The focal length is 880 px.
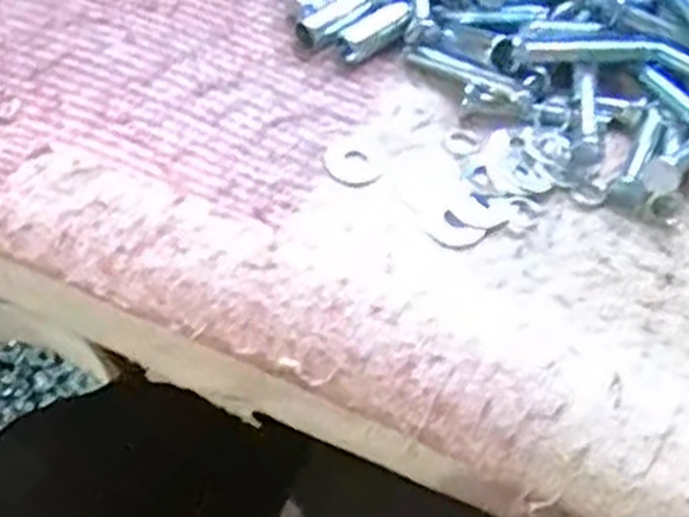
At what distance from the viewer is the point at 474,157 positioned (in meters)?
0.330

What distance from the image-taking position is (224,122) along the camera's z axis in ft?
1.081

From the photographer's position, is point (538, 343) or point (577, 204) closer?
point (538, 343)

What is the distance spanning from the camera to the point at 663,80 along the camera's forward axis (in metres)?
0.344

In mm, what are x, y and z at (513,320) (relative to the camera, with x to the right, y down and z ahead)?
(55, 20, 288)

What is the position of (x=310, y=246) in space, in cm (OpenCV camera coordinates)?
(-1.1, -0.4, 29.5)

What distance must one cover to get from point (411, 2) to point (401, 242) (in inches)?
4.47

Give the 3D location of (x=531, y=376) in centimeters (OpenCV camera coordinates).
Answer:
(5.9, 3.7, 27.5)

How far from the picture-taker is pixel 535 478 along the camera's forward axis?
268 mm

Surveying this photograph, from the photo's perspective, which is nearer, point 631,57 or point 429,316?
point 429,316

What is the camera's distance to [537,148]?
334 mm

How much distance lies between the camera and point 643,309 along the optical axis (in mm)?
299

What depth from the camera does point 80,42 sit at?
345 mm

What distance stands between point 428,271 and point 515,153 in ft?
0.223

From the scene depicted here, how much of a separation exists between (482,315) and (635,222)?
2.98 inches

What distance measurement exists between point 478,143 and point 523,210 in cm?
3.3

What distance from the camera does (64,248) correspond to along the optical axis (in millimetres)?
297

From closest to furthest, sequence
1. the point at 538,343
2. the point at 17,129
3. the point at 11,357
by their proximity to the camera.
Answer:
1. the point at 538,343
2. the point at 17,129
3. the point at 11,357

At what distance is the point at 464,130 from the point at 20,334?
0.444m

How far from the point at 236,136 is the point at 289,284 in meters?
0.070

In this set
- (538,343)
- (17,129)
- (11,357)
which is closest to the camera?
(538,343)

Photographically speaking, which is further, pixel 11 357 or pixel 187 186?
pixel 11 357

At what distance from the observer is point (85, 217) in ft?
0.980
